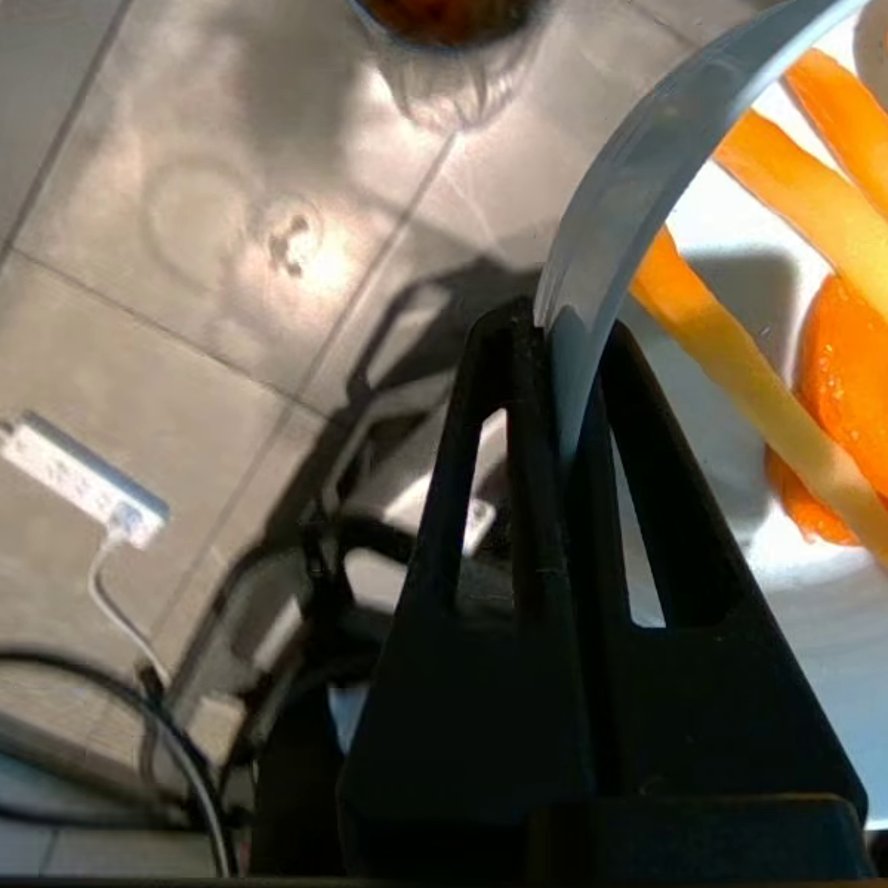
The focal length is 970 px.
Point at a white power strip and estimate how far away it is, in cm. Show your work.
Position in the image: (46, 455)
Opposite edges: (14, 431), (157, 531)
Size in the image = √((157 - 14)² + (531 - 431)²) = 174 px
Actual size ≈ 20.9 cm
Distance from the camera = focal length × actual size / size in the image = 970 × 20.9 / 174 = 116.5 cm
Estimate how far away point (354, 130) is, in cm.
108.4
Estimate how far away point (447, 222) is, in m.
1.129
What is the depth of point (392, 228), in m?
1.126
